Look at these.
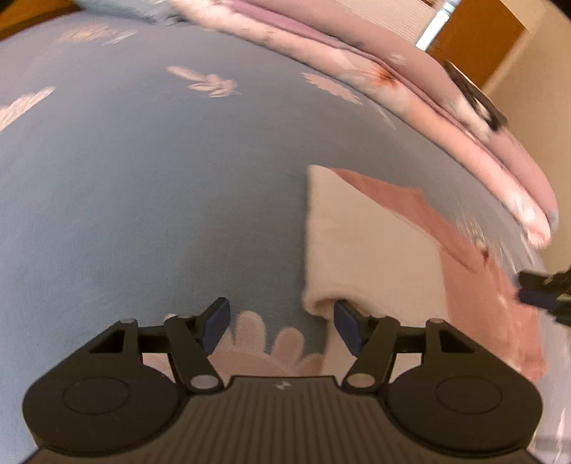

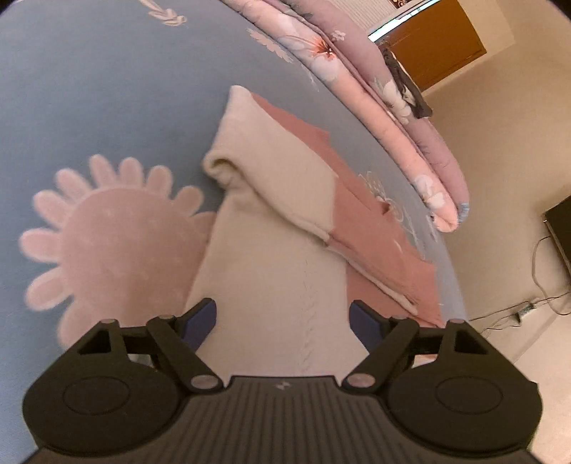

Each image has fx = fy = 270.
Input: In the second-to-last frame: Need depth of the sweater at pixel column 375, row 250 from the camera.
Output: 204 mm.
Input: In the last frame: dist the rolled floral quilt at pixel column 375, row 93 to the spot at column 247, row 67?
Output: 497 mm.
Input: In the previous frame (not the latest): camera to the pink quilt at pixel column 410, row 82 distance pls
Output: 535 mm.
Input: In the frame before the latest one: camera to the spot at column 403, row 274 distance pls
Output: 196 mm.
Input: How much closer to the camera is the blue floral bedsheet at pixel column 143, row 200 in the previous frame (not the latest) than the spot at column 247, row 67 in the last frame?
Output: 167 mm.
